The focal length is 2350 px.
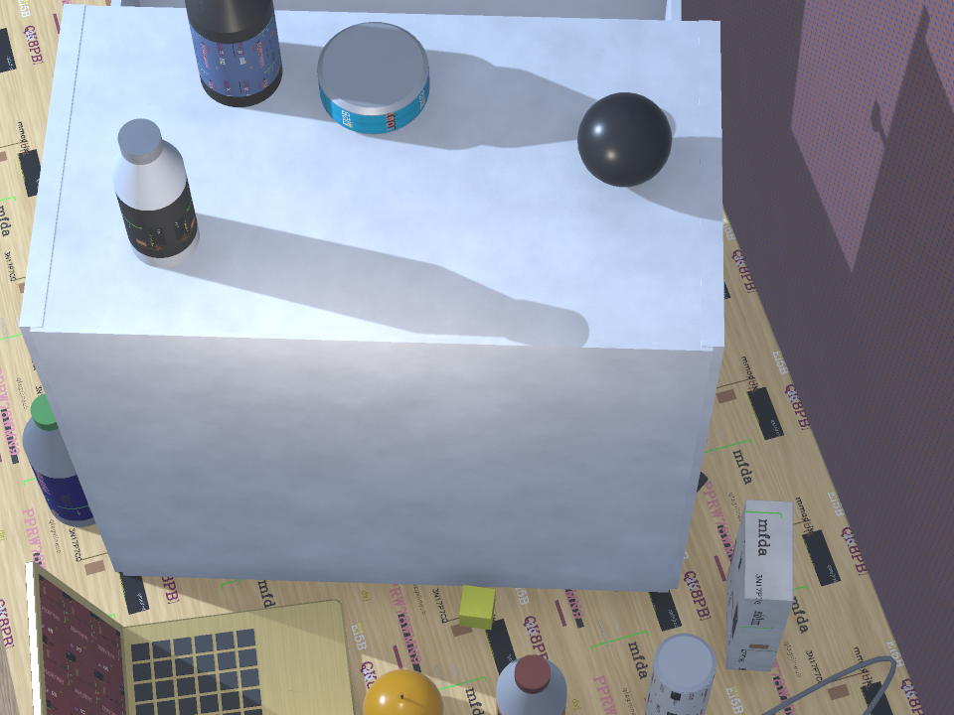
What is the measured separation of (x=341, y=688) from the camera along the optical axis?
2.10m

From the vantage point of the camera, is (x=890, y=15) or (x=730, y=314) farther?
(x=730, y=314)

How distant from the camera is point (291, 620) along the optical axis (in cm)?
212.8

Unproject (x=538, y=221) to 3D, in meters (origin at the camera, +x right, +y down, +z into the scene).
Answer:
(0.046, -0.102, 1.763)

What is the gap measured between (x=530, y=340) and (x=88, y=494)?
1.583 ft

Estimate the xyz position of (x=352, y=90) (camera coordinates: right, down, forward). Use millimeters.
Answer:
(-94, -201, 1775)

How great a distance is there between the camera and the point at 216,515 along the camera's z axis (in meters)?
2.03

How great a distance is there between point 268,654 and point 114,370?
43.1 centimetres

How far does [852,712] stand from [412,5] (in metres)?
0.73

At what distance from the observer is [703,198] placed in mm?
1771

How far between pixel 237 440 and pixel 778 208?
92.9 cm

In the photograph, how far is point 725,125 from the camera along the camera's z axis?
9.007ft

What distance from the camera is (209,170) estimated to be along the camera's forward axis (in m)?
1.78

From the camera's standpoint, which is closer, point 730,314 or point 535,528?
point 535,528

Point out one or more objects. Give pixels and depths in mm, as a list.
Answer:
- box (759,585): 1961 mm

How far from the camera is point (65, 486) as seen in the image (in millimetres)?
2098

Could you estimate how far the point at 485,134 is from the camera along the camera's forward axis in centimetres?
179.8

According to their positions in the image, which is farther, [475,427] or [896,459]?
[896,459]
